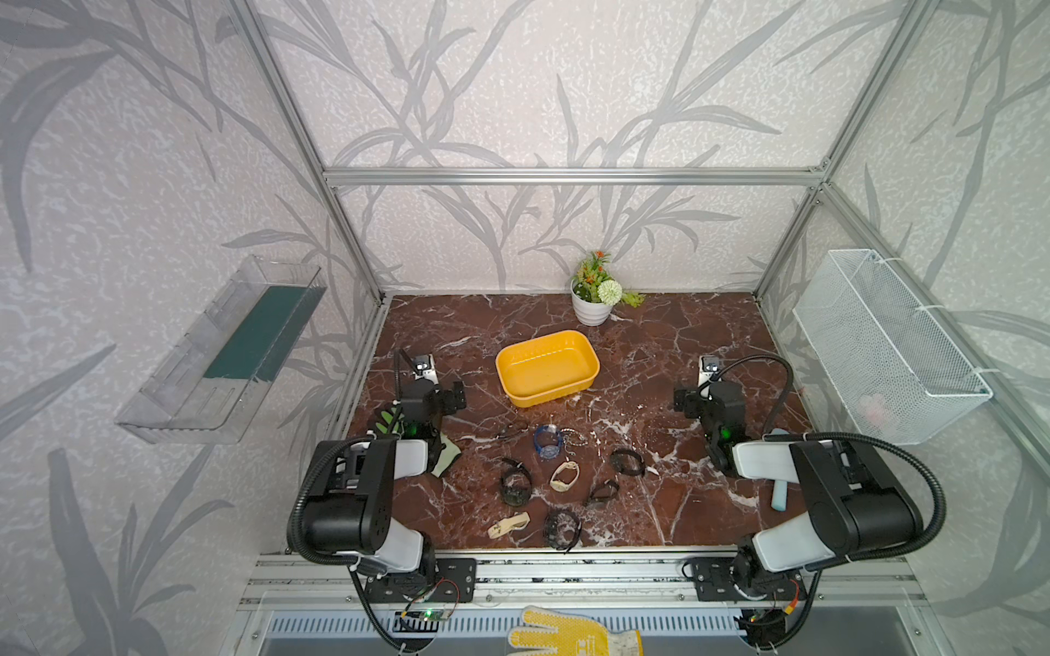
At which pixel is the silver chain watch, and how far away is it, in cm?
(575, 438), 92.8 cm
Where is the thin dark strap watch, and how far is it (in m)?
(606, 492), 0.856 m
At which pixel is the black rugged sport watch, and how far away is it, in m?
(562, 529), 0.812 m
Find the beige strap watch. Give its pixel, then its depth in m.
(567, 472), 0.883 m
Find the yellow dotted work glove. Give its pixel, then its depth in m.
(559, 631), 0.697 m
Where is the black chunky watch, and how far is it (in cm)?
(515, 482), 87.0 cm
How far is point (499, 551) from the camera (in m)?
0.795
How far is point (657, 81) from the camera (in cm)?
82.6
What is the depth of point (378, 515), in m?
0.460
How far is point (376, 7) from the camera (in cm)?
73.1
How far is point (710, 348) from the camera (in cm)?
110.7
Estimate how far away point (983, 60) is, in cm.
63.5
